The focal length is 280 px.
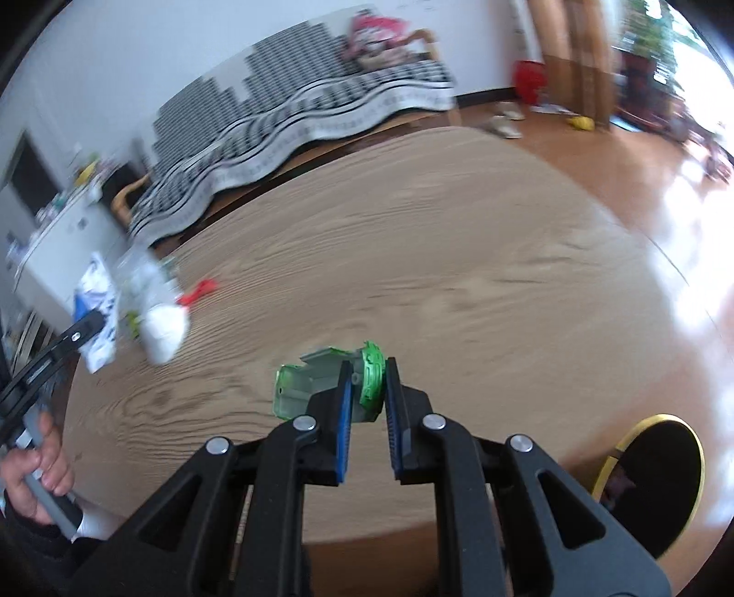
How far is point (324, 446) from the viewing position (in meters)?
0.071

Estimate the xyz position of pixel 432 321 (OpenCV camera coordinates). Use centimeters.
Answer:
(5.2, 1.6, 22.7)

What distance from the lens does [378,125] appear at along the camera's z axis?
0.981m

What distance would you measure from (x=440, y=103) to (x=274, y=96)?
0.893m

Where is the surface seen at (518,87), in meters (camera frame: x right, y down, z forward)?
(1.144, -1.633, 1.450)

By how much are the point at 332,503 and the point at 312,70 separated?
171.9cm

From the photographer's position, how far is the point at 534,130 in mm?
1203

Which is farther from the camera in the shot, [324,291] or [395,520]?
[324,291]

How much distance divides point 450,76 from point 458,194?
1039mm

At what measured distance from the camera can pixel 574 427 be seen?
139 mm

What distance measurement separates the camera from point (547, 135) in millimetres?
1139

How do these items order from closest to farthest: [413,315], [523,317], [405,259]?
[523,317]
[413,315]
[405,259]

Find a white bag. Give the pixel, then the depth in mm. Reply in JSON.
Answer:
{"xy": [163, 329], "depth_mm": 298}

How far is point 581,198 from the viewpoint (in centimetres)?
24.9

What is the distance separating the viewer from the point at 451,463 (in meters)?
0.061

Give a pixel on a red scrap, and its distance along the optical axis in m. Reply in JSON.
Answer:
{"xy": [200, 292], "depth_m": 0.374}

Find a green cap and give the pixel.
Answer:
(330, 384)

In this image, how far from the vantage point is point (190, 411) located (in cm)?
25.1

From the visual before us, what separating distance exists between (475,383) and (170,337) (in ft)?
1.178

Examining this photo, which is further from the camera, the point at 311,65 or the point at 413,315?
the point at 311,65
